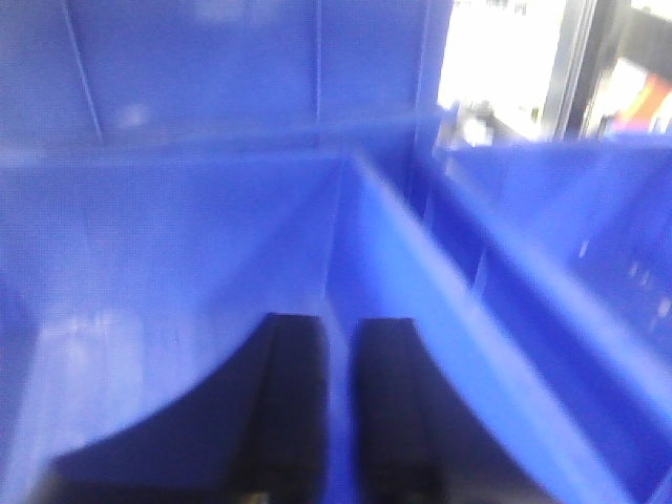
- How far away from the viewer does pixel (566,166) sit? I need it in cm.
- around 55.5 centimeters
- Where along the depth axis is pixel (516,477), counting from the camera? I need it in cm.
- around 6.7 centimeters
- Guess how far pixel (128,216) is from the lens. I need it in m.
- around 0.445 meters
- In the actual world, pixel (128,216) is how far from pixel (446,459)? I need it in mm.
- around 419 millimeters
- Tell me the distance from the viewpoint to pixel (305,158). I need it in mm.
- around 467 millimeters
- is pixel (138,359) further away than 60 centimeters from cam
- no
